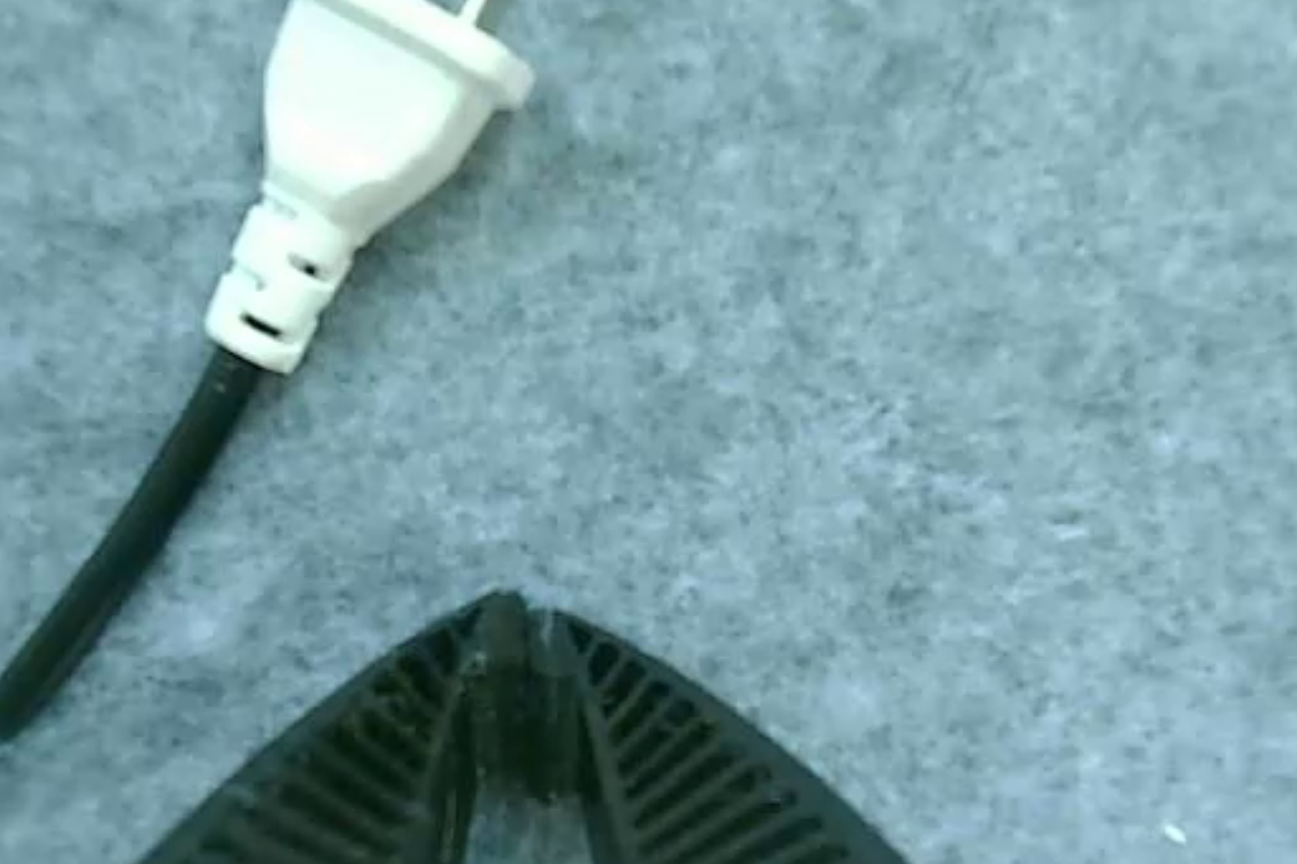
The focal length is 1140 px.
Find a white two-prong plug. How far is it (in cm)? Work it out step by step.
Pixel: (386, 82)
Edges: (266, 82), (481, 127)
Size in pixels = sqrt((481 - 266)**2 + (127 - 82)**2) = 220 px
True size ~ 2.1 cm
Distance = focal length * true size / size in pixels = 1140 * 2.1 / 220 = 10.9 cm
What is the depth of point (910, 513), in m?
0.120
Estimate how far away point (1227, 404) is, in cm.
12.2
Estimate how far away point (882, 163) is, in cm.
12.1
